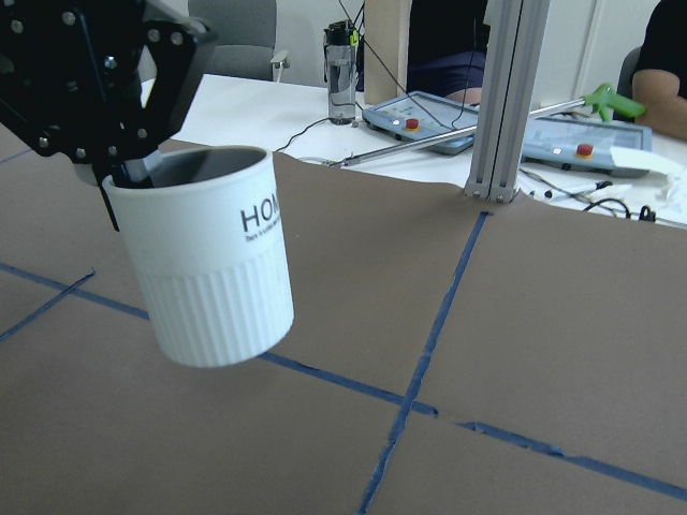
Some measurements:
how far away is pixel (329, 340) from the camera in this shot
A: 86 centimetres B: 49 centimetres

B

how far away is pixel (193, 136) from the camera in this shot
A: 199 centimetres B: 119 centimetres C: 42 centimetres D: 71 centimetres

B

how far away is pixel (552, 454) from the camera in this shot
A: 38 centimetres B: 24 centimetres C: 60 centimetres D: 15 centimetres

A

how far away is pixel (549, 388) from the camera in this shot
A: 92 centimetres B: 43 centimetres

B

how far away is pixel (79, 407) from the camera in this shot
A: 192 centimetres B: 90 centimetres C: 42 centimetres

C

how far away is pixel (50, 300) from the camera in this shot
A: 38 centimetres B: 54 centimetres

B

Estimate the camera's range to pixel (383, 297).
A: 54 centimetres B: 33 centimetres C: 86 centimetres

A

